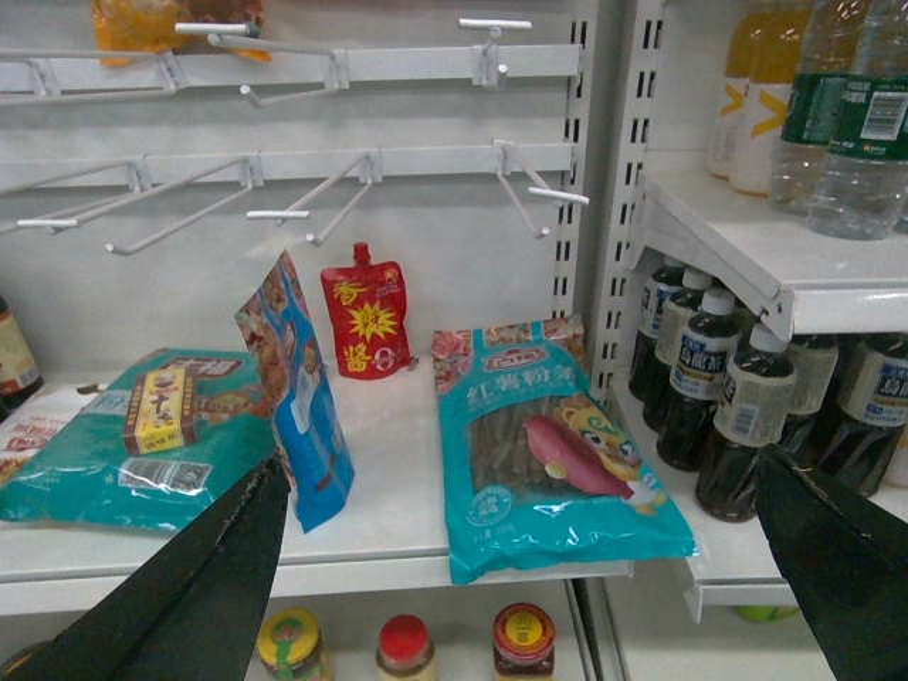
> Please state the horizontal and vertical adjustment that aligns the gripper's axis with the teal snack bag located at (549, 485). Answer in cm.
6.6 cm to the right, 28.5 cm down
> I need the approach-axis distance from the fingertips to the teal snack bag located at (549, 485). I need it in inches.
11.7 in
